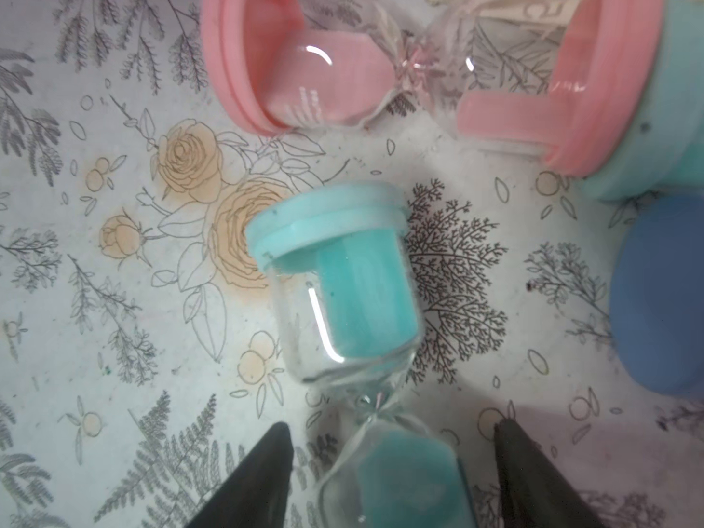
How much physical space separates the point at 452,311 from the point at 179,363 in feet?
0.326

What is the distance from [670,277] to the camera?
6.4 centimetres

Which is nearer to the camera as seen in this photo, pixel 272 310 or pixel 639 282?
pixel 639 282

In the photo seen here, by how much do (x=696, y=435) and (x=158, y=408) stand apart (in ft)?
0.565

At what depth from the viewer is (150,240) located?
0.135 m

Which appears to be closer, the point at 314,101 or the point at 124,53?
the point at 314,101

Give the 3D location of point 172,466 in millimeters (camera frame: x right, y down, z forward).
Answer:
(-62, 67, 124)

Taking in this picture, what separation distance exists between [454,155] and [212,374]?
0.364 ft

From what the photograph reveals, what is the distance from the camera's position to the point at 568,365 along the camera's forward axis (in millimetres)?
91

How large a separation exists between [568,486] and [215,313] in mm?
116

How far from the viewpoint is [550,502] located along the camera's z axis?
2.42 inches

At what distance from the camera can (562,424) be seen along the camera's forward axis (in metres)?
0.090

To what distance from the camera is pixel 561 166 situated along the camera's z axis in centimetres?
7.7

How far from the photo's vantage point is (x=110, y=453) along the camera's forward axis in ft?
0.431

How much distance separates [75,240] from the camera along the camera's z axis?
144 mm

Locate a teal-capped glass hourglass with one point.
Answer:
[364, 296]

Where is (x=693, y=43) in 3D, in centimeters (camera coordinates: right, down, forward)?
(6.4, -3.9, 5.3)

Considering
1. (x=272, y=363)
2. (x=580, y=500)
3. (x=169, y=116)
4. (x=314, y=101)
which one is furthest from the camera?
(x=169, y=116)
